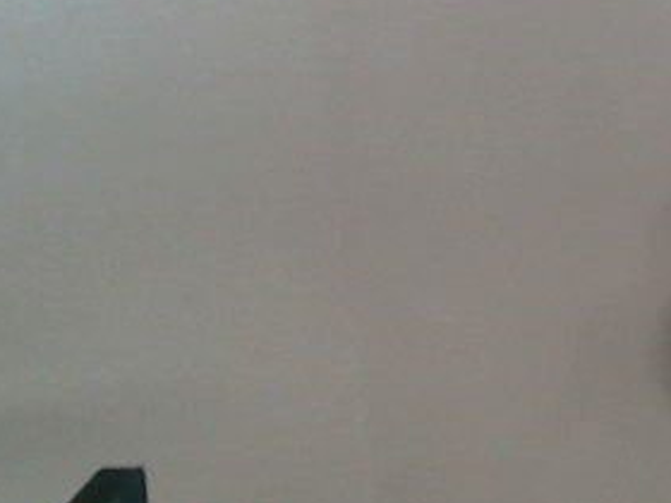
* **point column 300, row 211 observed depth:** 581 mm
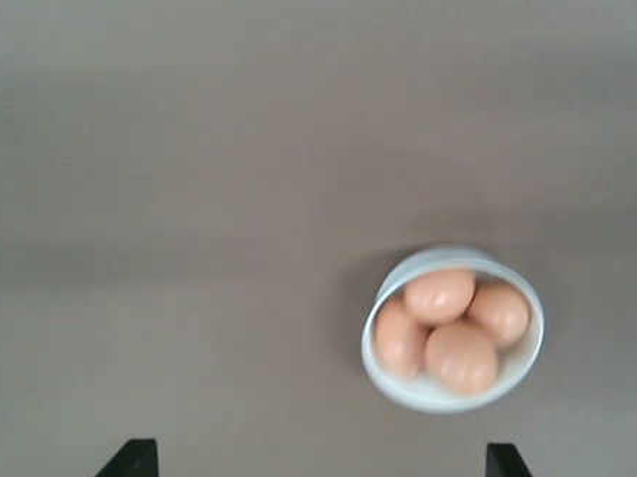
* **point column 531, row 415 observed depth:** 439 mm
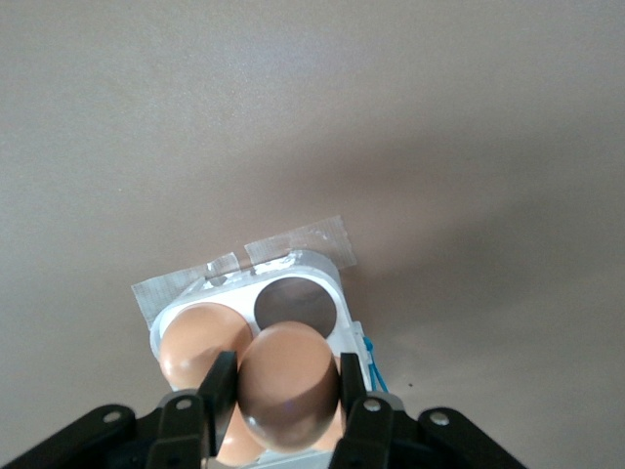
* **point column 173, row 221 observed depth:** 211 mm
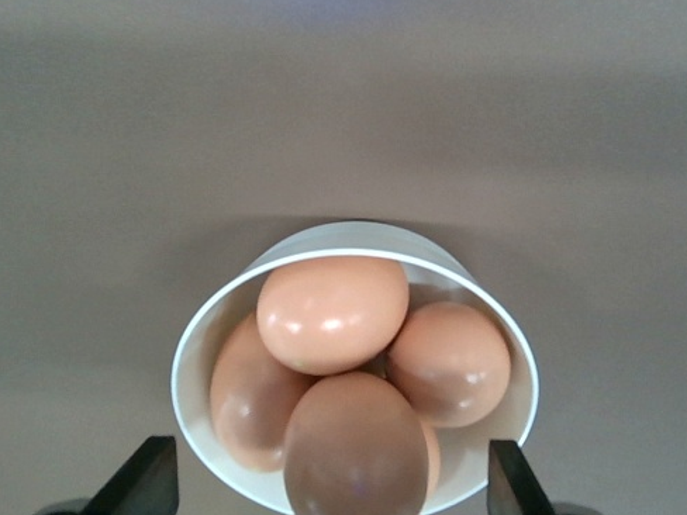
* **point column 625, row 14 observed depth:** 160 mm
